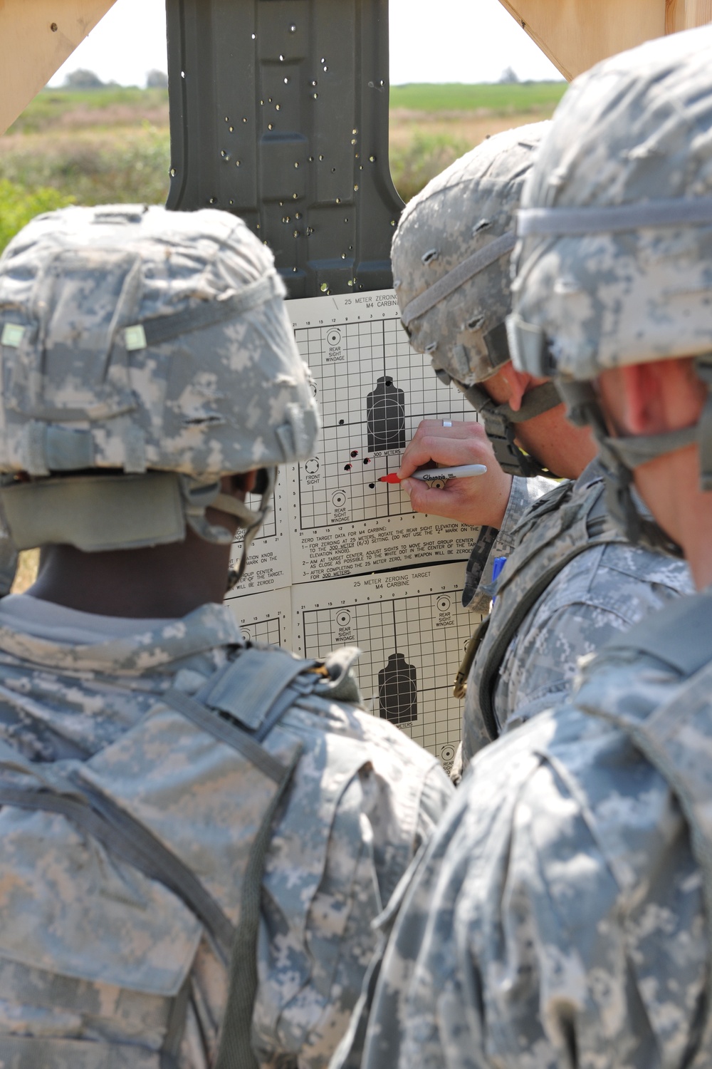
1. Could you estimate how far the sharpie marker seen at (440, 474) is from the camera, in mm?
The camera is separated from the sharpie marker seen at (440, 474) by 1915 millimeters.
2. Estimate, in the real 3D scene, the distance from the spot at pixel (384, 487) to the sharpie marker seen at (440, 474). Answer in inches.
The direct distance between the spot at pixel (384, 487) and the sharpie marker seen at (440, 474) works out to 3.5 inches.
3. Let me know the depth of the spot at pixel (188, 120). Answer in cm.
Measured from the camera, the spot at pixel (188, 120) is 181.1 centimeters away.
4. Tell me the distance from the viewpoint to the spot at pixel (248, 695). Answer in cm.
The depth of the spot at pixel (248, 695) is 125.5 centimeters.
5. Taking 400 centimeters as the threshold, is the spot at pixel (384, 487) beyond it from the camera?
Nope
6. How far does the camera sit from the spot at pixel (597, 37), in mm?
From the viewpoint of this photo, the spot at pixel (597, 37) is 1903 millimeters away.
